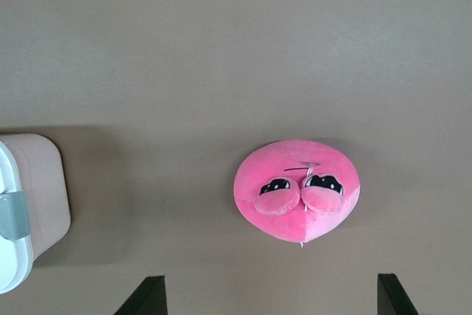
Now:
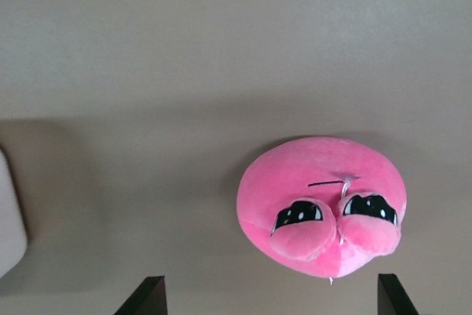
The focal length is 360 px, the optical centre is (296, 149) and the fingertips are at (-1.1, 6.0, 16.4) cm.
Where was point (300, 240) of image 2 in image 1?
[274, 201]
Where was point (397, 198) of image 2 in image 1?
[350, 183]
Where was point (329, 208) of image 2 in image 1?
[296, 183]
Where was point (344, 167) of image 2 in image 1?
[310, 159]
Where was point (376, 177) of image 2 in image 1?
[334, 167]
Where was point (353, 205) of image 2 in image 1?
[312, 181]
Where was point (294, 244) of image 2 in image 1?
[270, 203]
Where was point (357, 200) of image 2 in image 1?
[315, 178]
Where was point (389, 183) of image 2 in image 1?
[343, 171]
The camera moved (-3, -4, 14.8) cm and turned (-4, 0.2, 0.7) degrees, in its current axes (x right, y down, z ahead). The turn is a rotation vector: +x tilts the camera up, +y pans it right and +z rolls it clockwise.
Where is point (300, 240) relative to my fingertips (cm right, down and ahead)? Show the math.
Match in image 1: (274, 201)
Lens distortion: small
With the camera's turn undone = (274, 201) rotated by (4, -0.2, -0.7) degrees = (273, 176)
Parallax in y = 176 - 240 = -64 px
Pixels from centre = 176 - 149 = 27 px
Depth = (focal length · move down - pixels from centre · move ahead) / parallax = (360 · (-4) - 27 · 14.8) / (-64) = (-1440 - 399.6) / (-64) = -1839.6 / (-64) = 28.7 cm
Right of the camera = (x - centre x) · depth / focal length = (300 - 296) · 28.7 / 360 = 0.3 cm
Down from the camera = (y - centre y) · depth / focal length = (240 - 149) · 28.7 / 360 = 7.3 cm
Offset = (right, down, depth) - fingertips = (0.3, 7.3, 28.7) - (-1.1, 6.0, 16.4) = (1.4, 1.3, 12.3) cm
Would closing now pinch that exact spot? no
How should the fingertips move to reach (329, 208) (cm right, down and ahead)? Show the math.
Match in image 1: (296, 183)
Lens distortion: small
With the camera's turn undone = (296, 183) rotated by (4, -0.2, -0.7) degrees = (295, 158)
Parallax in y = 158 - 208 = -50 px
Pixels from centre = 158 - 149 = 9 px
Depth = (focal length · move down - pixels from centre · move ahead) / parallax = (360 · (-4) - 9 · 14.8) / (-50) = (-1440 - 133.2) / (-50) = -1573.2 / (-50) = 31.5 cm
Right of the camera = (x - centre x) · depth / focal length = (329 - 296) · 31.5 / 360 = 2.9 cm
Down from the camera = (y - centre y) · depth / focal length = (208 - 149) · 31.5 / 360 = 5.2 cm
Offset = (right, down, depth) - fingertips = (2.9, 5.2, 31.5) - (-1.1, 6.0, 16.4) = (4.0, -0.8, 15.1) cm
Would closing now pinch that exact spot? no
